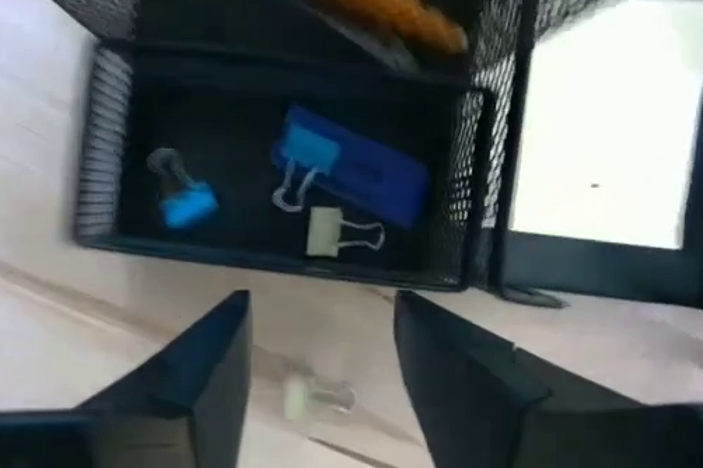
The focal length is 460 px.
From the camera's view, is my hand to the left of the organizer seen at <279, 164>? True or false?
False
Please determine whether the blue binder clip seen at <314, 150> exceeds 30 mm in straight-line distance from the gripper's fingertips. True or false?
True
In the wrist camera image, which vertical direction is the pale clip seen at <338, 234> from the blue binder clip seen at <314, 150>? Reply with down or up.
Down
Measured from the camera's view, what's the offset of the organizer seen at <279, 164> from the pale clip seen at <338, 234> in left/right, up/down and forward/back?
20 mm left / 23 mm up / 3 mm back
